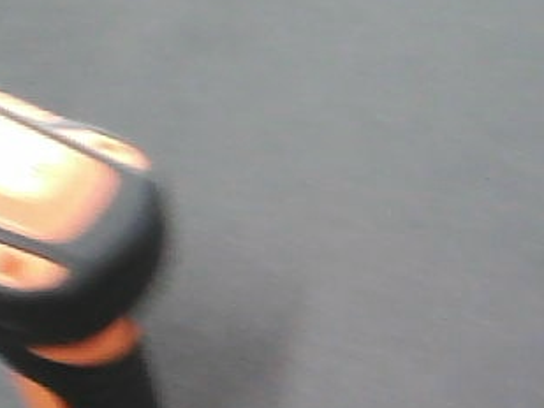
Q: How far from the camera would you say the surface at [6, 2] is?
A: 658 millimeters
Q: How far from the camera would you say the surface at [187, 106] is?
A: 549 millimeters
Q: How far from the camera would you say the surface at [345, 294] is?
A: 422 millimeters
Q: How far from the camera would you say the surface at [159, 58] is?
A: 590 millimeters
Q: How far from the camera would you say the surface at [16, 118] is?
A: 257 millimeters
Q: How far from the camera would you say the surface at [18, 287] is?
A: 231 millimeters
